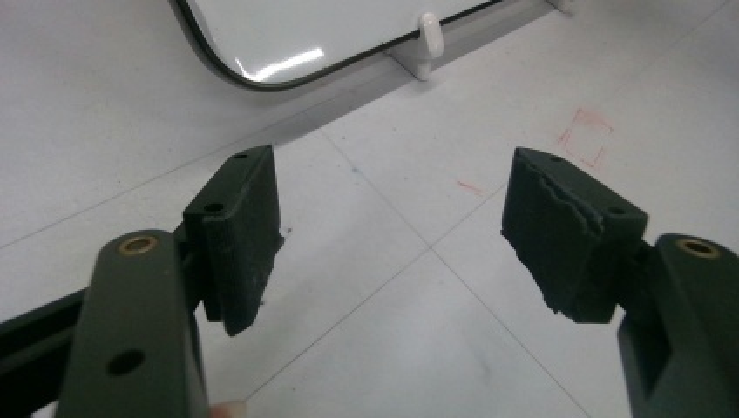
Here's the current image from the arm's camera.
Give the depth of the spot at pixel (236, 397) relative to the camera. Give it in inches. 4.8 in.
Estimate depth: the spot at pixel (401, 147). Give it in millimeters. 193 mm.
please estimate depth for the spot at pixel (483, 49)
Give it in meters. 0.253 m.
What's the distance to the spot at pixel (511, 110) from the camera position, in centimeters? 22.6 cm.
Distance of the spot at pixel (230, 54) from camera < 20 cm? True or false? True.
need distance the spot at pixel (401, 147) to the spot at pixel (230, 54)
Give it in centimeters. 8.9 cm.
